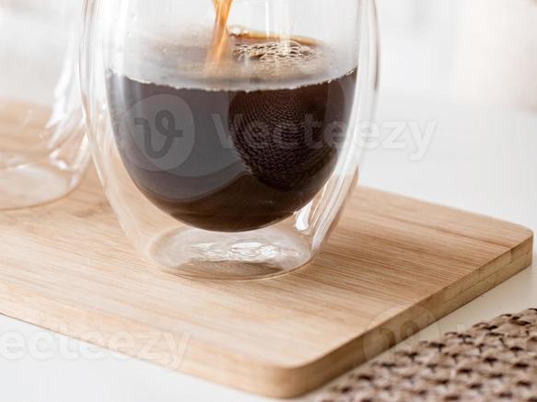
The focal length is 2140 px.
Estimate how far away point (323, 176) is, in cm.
63.8
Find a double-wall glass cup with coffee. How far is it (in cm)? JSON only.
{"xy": [229, 101], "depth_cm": 61.4}
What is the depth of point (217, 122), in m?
0.616
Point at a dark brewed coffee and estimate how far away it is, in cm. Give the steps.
Position in the image: (232, 129)
Opposite edges: (119, 145), (348, 113)
Apparent size = sqrt((348 - 119)^2 + (145 - 113)^2) = 231 px
Actual size ≈ 6.8 cm
Depth = focal length * actual size / apparent size = 2140 * 6.8 / 231 = 63.0 cm
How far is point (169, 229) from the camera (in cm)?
65.6
